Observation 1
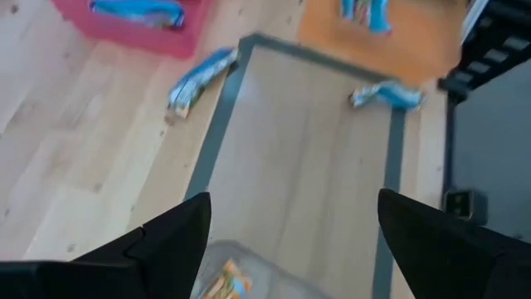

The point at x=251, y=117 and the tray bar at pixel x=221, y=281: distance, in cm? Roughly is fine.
22

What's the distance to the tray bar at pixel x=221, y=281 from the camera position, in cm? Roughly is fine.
31

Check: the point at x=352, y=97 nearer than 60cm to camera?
Yes.

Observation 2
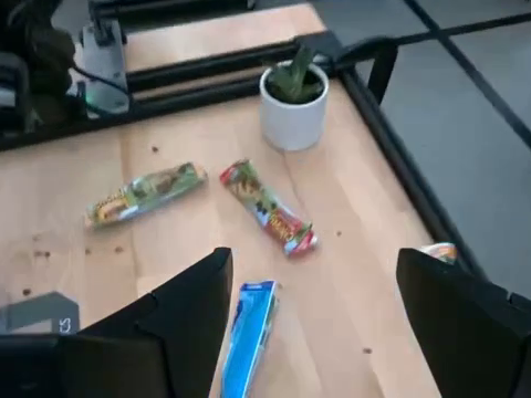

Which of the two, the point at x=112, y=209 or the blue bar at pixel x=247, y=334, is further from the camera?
point at x=112, y=209

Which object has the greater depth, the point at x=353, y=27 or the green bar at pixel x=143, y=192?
point at x=353, y=27

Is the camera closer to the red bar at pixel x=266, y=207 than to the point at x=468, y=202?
Yes.

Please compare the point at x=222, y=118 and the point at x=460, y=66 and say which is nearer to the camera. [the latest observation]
point at x=222, y=118

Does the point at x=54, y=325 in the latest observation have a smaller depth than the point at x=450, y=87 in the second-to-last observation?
Yes.

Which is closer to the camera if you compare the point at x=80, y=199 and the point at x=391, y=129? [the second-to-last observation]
point at x=80, y=199

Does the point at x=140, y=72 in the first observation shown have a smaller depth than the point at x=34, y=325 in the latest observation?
No.

